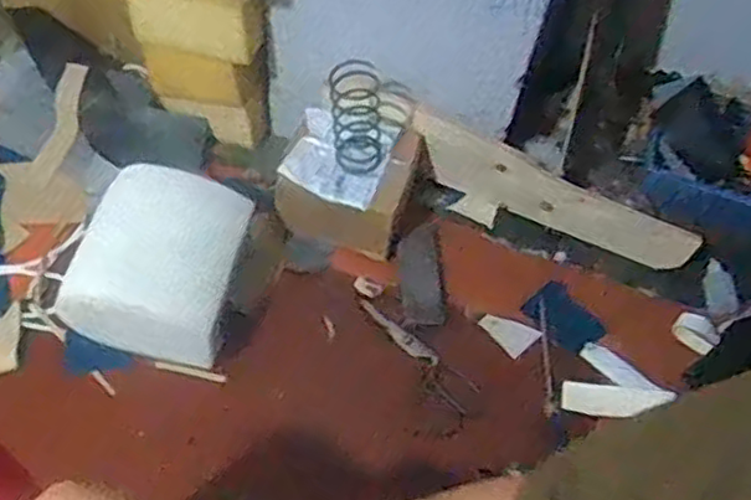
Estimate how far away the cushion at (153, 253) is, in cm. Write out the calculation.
Opposite edges: (176, 168), (127, 352)
True span ≈ 21.7 cm
Apparent span = √((176 - 127)² + (352 - 168)²) = 190 px
Focal length ≈ 790 px
Depth = focal length · true span / apparent span = 790 · 21.7 / 190 = 90.2 cm
